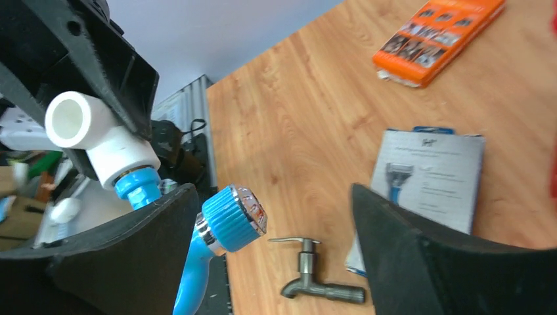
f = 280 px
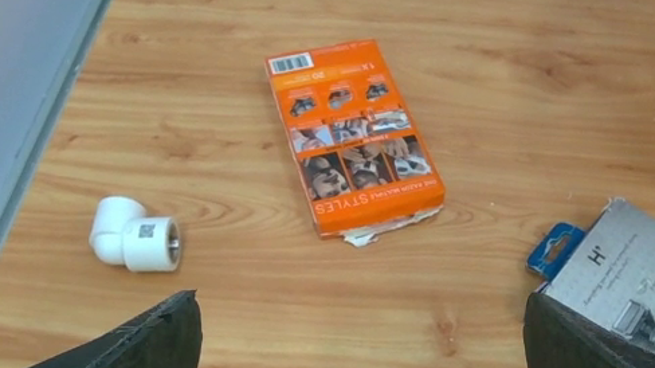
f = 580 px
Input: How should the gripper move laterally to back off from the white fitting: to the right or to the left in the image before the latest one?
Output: right
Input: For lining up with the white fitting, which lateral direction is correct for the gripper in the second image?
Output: left
